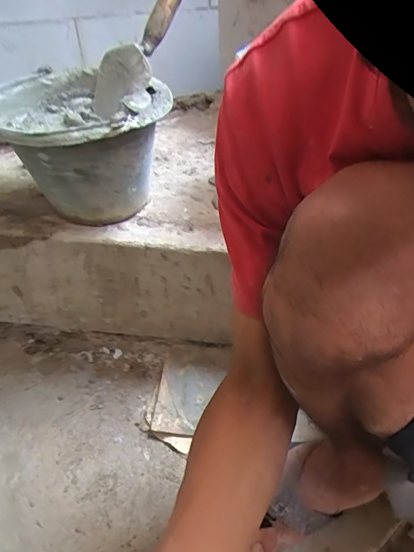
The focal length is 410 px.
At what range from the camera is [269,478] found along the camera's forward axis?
0.370 metres

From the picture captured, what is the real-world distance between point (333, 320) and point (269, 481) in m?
0.238

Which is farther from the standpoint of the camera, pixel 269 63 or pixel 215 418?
pixel 215 418

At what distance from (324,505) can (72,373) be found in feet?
1.477

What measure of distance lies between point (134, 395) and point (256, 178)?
0.473 metres

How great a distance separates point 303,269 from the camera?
0.687 ft

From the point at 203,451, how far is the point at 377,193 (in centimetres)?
27.9

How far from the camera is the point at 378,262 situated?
19.2 centimetres

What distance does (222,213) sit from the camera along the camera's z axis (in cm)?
36.7

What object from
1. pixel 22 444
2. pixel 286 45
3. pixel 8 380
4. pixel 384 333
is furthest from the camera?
pixel 8 380

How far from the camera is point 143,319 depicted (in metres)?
0.698

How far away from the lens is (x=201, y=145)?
862 mm

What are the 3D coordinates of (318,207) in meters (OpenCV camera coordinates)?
(0.059, -0.035, 0.215)

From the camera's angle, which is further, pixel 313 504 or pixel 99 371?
pixel 99 371

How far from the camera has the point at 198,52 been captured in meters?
1.129

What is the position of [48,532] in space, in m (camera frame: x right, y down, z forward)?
(-0.199, 0.324, 0.503)

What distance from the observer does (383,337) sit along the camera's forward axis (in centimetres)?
20.0

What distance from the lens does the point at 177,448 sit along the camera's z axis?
1.941 ft

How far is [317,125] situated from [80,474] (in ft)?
1.775

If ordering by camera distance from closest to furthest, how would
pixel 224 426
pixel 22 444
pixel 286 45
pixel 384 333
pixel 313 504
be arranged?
pixel 384 333
pixel 286 45
pixel 224 426
pixel 313 504
pixel 22 444

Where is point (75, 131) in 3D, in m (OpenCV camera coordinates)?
(-0.155, -0.170, 0.501)

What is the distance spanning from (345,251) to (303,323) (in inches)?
1.71

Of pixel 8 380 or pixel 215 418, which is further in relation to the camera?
pixel 8 380
